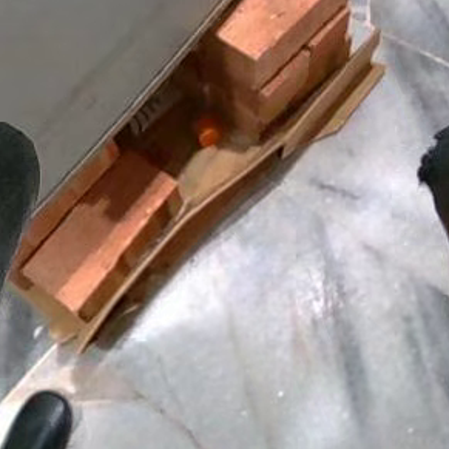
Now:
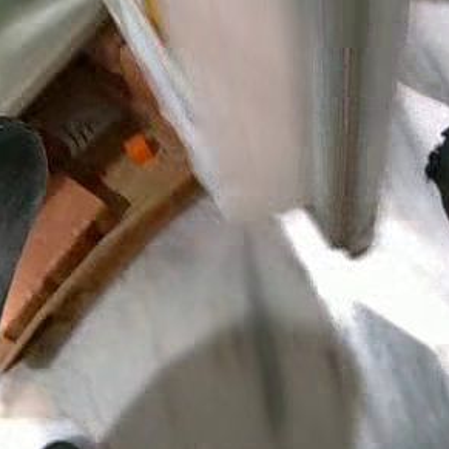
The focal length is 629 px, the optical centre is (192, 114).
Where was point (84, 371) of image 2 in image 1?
[157, 352]
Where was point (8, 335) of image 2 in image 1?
[82, 315]
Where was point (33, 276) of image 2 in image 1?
[110, 255]
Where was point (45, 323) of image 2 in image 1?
[119, 304]
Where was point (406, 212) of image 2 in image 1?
out of view
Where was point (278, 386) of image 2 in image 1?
[359, 370]
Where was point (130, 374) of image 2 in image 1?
[205, 355]
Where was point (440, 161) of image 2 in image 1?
on the gripper
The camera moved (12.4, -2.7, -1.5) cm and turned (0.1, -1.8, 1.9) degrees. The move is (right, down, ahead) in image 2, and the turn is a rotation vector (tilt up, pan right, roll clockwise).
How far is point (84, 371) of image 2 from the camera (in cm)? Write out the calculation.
Match in image 1: (157, 352)
Lens distortion: small
Corrected for the turn = (157, 352) rotated by (-0.1, 1.8, -1.9) degrees = (185, 354)
Shift in x = 185 - 84 = 101 px
Pixels from centre = 185 - 192 = -7 px
Depth = (focal length × move right - pixels from centre × move ahead) / shift = (629 × 12.4 - (-7) × (-1.5)) / 101 = (7799.6 - 10.5) / 101 = 7789.1 / 101 = 77.1 cm
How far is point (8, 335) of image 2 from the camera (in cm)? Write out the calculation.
Match in image 1: (82, 315)
Lens distortion: small
Corrected for the turn = (82, 315) rotated by (-0.1, 1.8, -1.9) degrees = (109, 318)
Shift in x = 109 - 8 = 101 px
Pixels from centre = 109 - 192 = -83 px
Depth = (focal length × move right - pixels from centre × move ahead) / shift = (629 × 12.4 - (-83) × (-1.5)) / 101 = (7799.6 - 124.5) / 101 = 7675.1 / 101 = 76.0 cm
